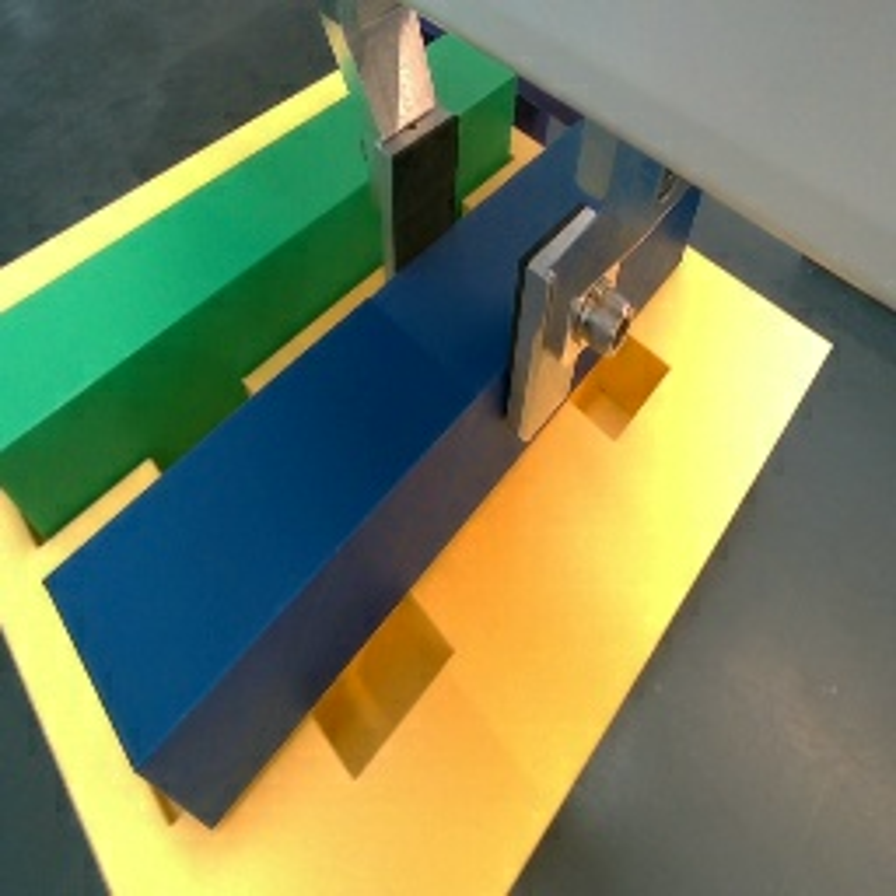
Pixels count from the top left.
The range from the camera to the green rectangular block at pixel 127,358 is 6 inches.
